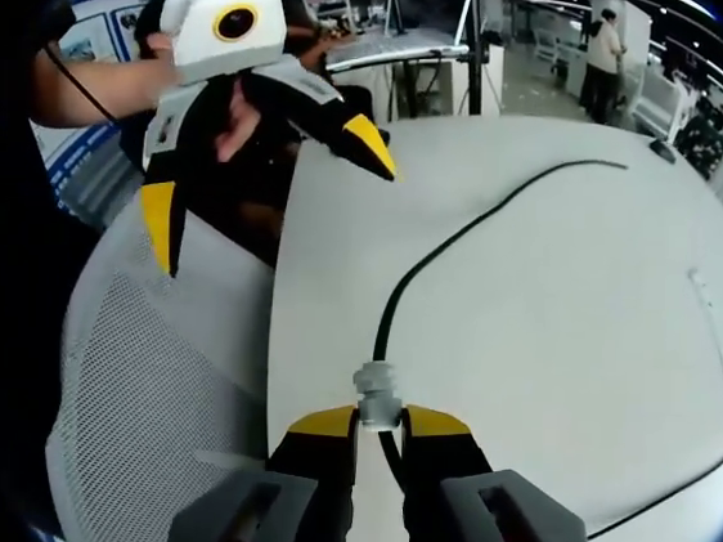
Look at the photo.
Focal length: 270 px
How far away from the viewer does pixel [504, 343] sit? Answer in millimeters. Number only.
204
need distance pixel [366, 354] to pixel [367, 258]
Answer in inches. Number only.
4.1
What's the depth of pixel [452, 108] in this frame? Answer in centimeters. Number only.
162.4
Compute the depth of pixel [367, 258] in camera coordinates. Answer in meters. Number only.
0.285
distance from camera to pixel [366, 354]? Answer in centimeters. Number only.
22.3
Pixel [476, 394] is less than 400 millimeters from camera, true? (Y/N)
Y
